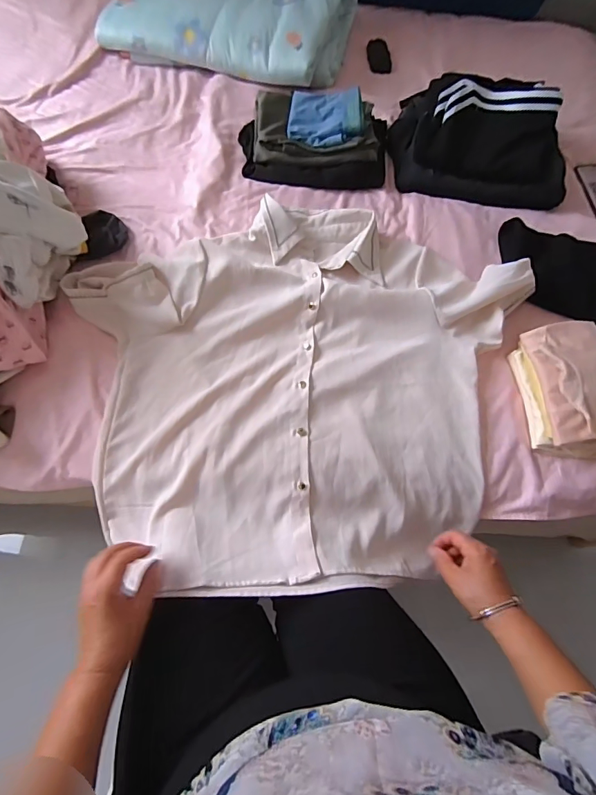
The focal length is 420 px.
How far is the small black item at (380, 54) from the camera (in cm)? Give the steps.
Opposite edges: (376, 38), (383, 75)
Actual size ≈ 9.3 cm
Size in pixels = √((383 − 376)² + (75 − 38)²) = 38 px
Depth = focal length × actual size ÷ size in pixels = 420 × 9.3 ÷ 38 = 102.8 cm
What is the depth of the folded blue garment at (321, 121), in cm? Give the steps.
Opposite edges: (288, 117), (364, 117)
Actual size ≈ 14.8 cm
Size in pixels = 364 − 288 = 76 px
Depth = focal length × actual size ÷ size in pixels = 420 × 14.8 ÷ 76 = 81.8 cm
